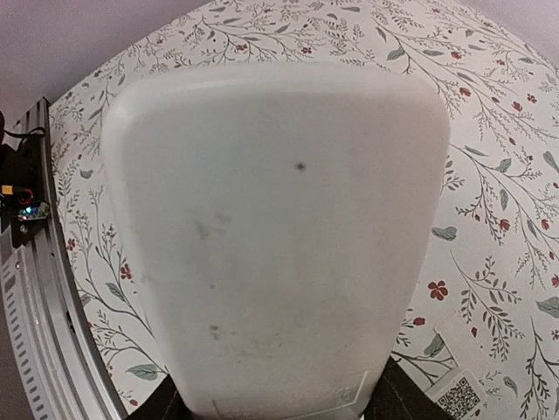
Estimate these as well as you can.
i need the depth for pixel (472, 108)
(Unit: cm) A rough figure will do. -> 27 centimetres.
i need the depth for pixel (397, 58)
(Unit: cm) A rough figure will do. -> 32 centimetres.
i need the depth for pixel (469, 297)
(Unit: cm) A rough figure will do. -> 20 centimetres.
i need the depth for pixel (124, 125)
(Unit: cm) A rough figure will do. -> 4 centimetres.
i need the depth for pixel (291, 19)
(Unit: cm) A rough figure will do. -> 38 centimetres.
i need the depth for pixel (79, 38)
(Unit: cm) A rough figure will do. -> 39 centimetres.
